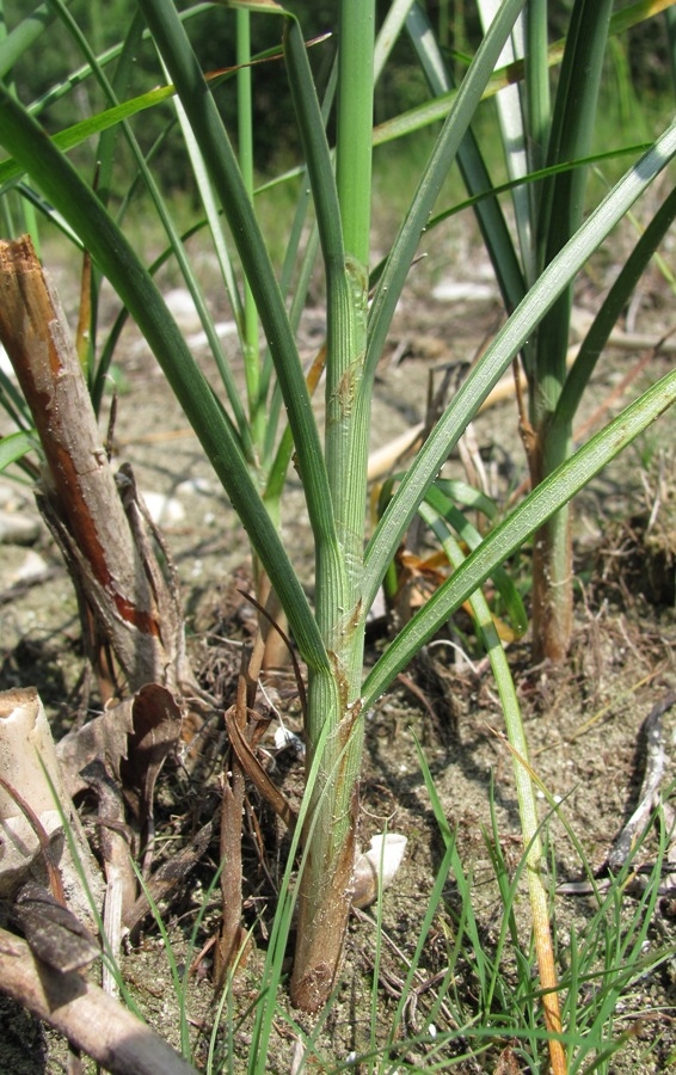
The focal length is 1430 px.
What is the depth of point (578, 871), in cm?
29.1
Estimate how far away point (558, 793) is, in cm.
30.7
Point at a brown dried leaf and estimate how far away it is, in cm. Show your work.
Position in the image: (97, 744)
Opposite edges: (65, 779), (133, 699)
Size in the image = √((133 - 65)² + (779 - 699)²) = 105 px
Actual size ≈ 2.2 cm
Distance = focal length · actual size / size in the image = 1430 · 2.2 / 105 = 30.0 cm
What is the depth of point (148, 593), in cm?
30.1
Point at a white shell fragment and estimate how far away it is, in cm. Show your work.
Position in the image: (374, 865)
Opposite edges: (355, 905), (397, 833)
Size in the image = √((397 - 355)² + (905 - 833)²) = 83 px
Actual size ≈ 1.7 cm
Distance = focal length · actual size / size in the image = 1430 · 1.7 / 83 = 29.3 cm
